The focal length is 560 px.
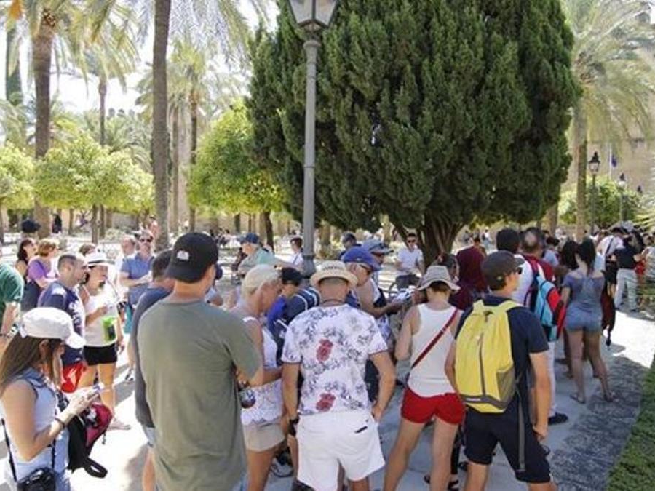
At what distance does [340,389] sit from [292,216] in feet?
25.0

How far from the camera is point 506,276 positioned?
3194 millimetres

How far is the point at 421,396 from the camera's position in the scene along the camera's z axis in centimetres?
356

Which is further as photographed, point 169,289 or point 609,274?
point 609,274

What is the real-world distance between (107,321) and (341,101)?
5240 millimetres

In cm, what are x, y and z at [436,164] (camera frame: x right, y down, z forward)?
(172, -128, 884)

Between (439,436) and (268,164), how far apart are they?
7.53 m

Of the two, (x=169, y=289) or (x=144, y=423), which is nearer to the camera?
(x=144, y=423)

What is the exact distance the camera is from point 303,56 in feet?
30.6

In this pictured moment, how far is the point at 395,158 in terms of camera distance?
8.64 meters

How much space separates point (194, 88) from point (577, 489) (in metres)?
28.3

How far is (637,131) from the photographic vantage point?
45.7m

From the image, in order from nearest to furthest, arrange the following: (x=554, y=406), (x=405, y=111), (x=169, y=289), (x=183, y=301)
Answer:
(x=183, y=301) < (x=169, y=289) < (x=554, y=406) < (x=405, y=111)

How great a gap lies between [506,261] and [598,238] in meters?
14.1

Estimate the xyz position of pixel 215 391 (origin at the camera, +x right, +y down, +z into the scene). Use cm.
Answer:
(-49, 64, 245)

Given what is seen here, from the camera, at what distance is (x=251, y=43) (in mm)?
10986

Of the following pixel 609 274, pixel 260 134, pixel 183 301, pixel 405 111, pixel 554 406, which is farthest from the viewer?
pixel 609 274

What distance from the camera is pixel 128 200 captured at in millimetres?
20593

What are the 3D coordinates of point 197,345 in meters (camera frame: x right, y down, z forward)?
(-0.55, 0.42, 2.39)

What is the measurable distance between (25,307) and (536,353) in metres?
4.23

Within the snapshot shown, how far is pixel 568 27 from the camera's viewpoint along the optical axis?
9.90m

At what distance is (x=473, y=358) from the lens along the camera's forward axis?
3159mm

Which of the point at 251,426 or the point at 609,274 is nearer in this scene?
the point at 251,426
